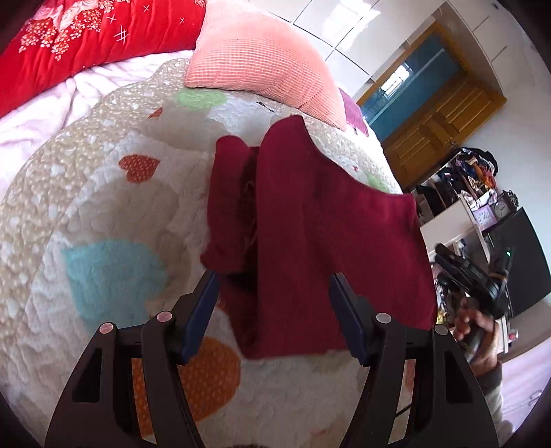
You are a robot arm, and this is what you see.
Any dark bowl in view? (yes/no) No.
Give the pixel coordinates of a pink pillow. (261,58)
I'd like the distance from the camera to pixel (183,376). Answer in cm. 11.4 cm from the camera.
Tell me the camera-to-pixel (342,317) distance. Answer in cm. 8.8 cm or so.
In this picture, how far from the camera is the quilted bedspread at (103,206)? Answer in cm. Approximately 14.4 cm.
